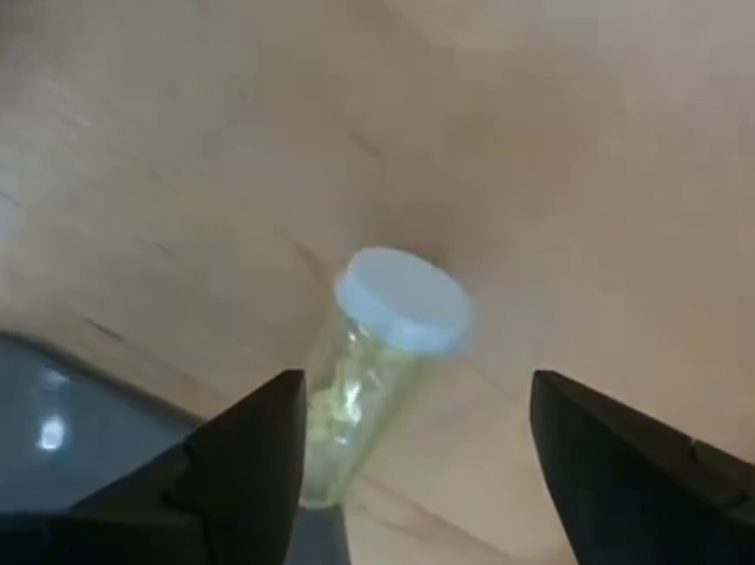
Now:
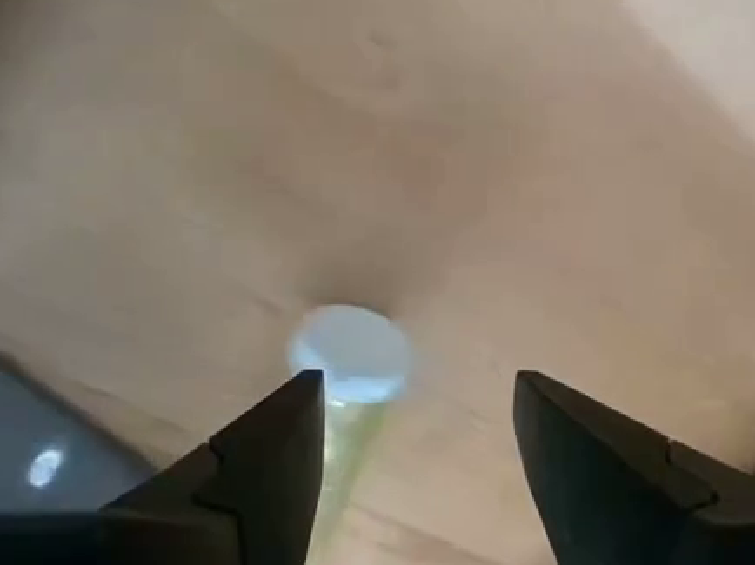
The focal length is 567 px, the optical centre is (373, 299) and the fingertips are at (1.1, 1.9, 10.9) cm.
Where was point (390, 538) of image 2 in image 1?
[400, 516]
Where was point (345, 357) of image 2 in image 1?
[399, 301]
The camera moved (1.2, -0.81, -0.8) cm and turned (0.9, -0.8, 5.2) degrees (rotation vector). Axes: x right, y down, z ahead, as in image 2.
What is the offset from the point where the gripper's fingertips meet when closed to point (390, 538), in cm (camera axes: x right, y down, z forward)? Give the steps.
Same point in image 1: (400, 516)
Lens distortion: small
With the camera's turn undone = (400, 516) rotated by (-0.9, 0.8, -5.2) degrees = (428, 523)
Shift in x = 428 - 390 = 38 px
Pixels from centre = 428 - 373 = 55 px
Depth = (focal length * move right - pixels from centre * move ahead) / shift = (567 * 1.2 - 55 * (-0.8)) / 38 = (680.4 - (-44)) / 38 = 724.4 / 38 = 19.1 cm
Right of the camera = (x - centre x) * depth / focal length = (390 - 373) * 19.1 / 567 = 0.6 cm
Down from the camera = (y - centre y) * depth / focal length = (538 - 299) * 19.1 / 567 = 8.1 cm
From the fingertips = (right, down, depth) - fingertips = (0.6, 8.1, 19.1) - (1.1, 1.9, 10.9) = (-0.5, 6.2, 8.2) cm
Between the fingers? no
